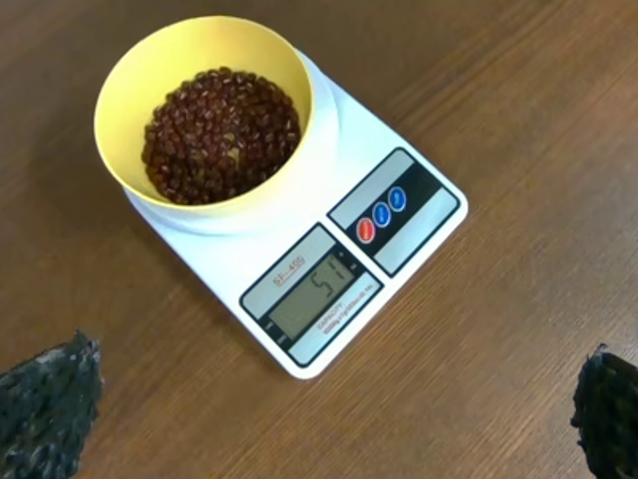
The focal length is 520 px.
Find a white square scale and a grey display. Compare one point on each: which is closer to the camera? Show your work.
White square scale: at (344, 129), depth: about 34.1 cm
Grey display: at (312, 296), depth: about 30.5 cm
Comparison: 30.5 < 34.1
Closer to the camera: grey display
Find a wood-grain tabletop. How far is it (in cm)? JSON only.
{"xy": [632, 145], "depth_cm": 36.0}
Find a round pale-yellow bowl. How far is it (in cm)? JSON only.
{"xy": [121, 81], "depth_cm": 29.5}
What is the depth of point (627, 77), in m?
0.382
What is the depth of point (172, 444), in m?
0.291
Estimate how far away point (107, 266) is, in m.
0.333
